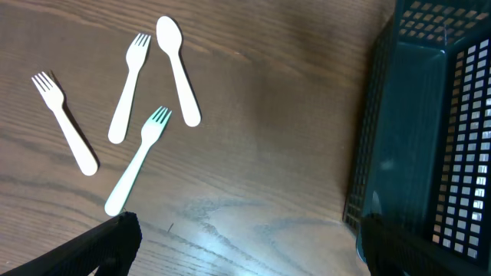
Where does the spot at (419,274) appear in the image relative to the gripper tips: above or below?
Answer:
below
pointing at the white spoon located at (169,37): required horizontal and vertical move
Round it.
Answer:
11 centimetres left and 5 centimetres up
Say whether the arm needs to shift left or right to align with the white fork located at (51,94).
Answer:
left
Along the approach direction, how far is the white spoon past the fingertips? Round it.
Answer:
~31 centimetres
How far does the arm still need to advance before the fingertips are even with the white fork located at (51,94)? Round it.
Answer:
~27 centimetres
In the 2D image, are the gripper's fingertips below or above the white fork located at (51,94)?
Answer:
below
